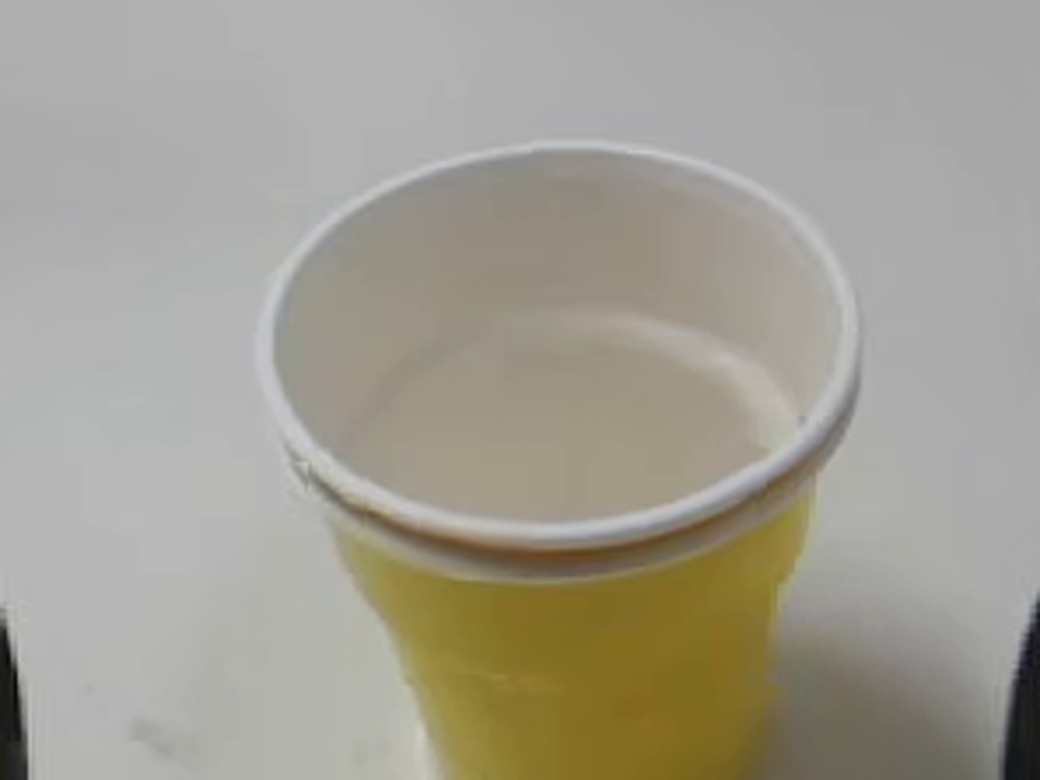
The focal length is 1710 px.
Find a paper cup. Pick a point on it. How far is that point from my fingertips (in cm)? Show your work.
Where the fingertips would meet: pixel (523, 702), depth ≈ 12.1 cm
Paper cup: pixel (558, 369), depth ≈ 23.8 cm
Forward = object depth − fingertip depth = 23.8 − 12.1 = 11.7 cm
Right of the fingertips ≈ 0.4 cm
Down from the fingertips ≈ -2.2 cm
Distance = √(forward² + right² + down²) = √(11.7² + 0.4² + (-2.2)²) = 11.9 cm
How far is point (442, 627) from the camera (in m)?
0.190
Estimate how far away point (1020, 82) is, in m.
0.370
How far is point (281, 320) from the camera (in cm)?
20.6
